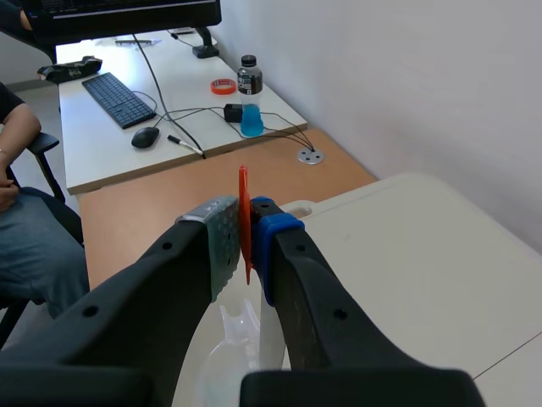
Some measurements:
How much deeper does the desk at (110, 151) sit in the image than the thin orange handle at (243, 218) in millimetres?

around 813 millimetres

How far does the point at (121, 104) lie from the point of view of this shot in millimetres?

around 1102 millimetres

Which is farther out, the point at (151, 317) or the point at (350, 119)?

the point at (350, 119)

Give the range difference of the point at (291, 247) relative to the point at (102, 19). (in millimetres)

around -984 millimetres

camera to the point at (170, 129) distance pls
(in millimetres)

around 1015 millimetres

